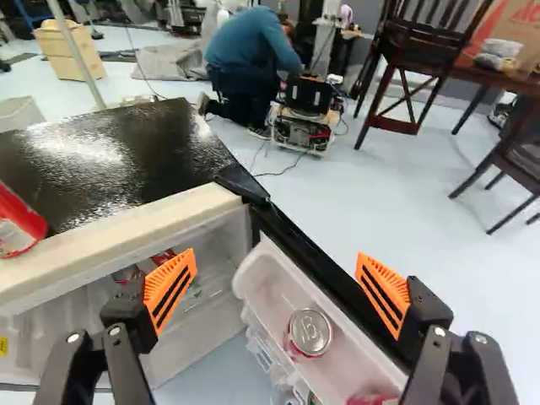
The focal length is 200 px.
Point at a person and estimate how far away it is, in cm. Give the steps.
Location: (249, 63)
Edge pixels: (225, 117), (276, 14)
Size in the image = sqrt((276 - 225)**2 + (117 - 14)**2) = 115 px
Physical size ~ 93.4 cm
Distance = focal length * physical size / size in the image = 200 * 93.4 / 115 = 162.4 cm
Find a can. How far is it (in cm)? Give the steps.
Location: (310, 333)
Edge pixels: (288, 332), (332, 332)
Size in the image = 332 - 288 = 44 px
Physical size ~ 5.4 cm
Distance = focal length * physical size / size in the image = 200 * 5.4 / 44 = 24.5 cm
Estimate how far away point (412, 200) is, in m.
1.506
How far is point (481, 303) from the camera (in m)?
1.017
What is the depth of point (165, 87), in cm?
254.2
